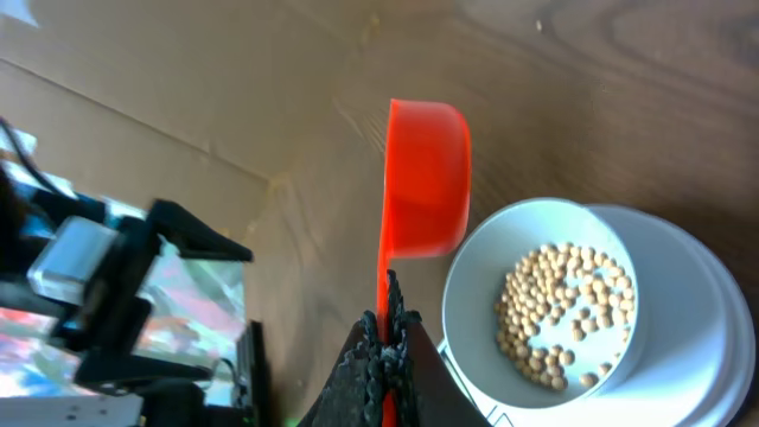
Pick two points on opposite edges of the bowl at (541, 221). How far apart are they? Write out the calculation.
Real span ~ 11.6 cm
Opposite edges: (511, 206), (568, 401)
Apparent span = sqrt((568 - 511)**2 + (401 - 206)**2) = 203 px
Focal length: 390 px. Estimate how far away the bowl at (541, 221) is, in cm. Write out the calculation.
Distance = focal length * real span / apparent span = 390 * 11.6 / 203 = 22.3 cm
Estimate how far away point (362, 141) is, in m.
0.670
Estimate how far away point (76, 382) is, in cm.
23.9
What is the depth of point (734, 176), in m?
0.232
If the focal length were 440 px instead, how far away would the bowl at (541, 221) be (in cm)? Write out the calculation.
Distance = focal length * real span / apparent span = 440 * 11.6 / 203 = 25.1 cm
